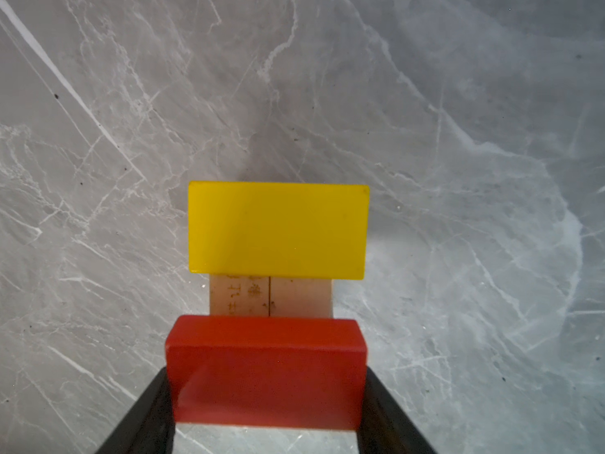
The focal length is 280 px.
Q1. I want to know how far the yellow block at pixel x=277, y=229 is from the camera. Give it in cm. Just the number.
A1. 9.1

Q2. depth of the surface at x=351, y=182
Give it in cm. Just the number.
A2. 15.3

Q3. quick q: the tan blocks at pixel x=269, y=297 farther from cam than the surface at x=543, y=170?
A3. no

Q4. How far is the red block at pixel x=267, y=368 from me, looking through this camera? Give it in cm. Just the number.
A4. 8.3

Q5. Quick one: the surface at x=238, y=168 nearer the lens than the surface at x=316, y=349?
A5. no

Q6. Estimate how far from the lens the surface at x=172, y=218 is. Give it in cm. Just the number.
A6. 14.7

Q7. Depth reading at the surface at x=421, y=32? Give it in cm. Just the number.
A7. 14.6

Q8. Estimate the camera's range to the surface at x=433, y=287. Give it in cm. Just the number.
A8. 16.4

